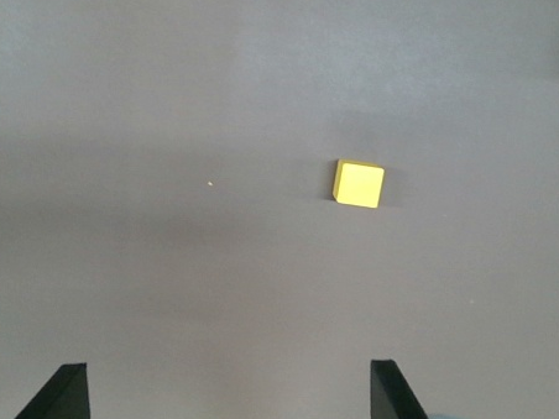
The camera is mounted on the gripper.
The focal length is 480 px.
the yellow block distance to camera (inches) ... 22.7
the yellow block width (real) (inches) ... 2.2
